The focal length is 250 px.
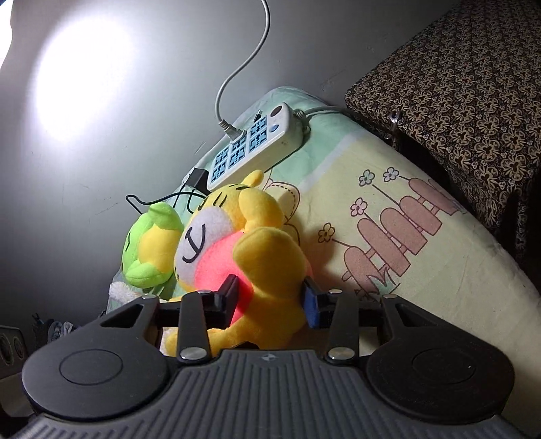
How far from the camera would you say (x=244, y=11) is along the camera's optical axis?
15.52 inches

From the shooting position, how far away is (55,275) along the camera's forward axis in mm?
659

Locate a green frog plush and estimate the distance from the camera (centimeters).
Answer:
(151,250), 36.2 centimeters

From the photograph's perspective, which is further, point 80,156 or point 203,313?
point 80,156

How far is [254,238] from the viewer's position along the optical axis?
125 mm

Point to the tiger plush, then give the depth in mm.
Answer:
[206, 236], 204 mm

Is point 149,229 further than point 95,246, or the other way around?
point 95,246

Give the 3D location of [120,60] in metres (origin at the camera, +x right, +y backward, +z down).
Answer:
(-0.317, -0.389, -0.339)

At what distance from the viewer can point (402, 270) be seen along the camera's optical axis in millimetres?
151

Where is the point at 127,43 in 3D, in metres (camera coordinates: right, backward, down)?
(-0.299, -0.371, -0.369)

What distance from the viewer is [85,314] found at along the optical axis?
807 mm

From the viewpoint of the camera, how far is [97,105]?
0.430 metres

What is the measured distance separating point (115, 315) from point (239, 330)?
0.243ft

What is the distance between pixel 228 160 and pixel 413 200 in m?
0.275

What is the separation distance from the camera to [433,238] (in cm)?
14.5

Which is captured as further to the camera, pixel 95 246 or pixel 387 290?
pixel 95 246

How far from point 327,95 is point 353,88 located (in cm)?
7.0

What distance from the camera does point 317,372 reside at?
1.99 inches

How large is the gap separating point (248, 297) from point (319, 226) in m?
0.116

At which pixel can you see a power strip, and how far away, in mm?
(250, 145), 346 mm
